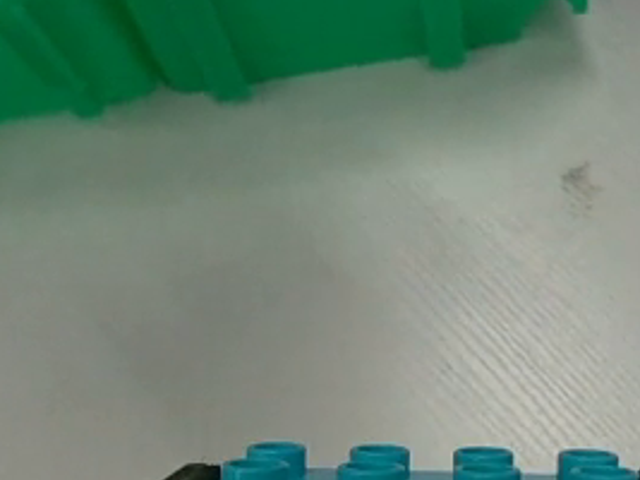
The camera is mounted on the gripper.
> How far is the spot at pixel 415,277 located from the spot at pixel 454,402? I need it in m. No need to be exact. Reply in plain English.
0.05 meters
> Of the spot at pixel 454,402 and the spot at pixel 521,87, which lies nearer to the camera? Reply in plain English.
The nearer one is the spot at pixel 454,402.
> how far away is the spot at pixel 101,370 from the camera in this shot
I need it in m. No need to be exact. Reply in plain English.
Somewhere near 0.36 meters.
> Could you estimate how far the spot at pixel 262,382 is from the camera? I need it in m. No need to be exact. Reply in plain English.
The depth is 0.35 meters.
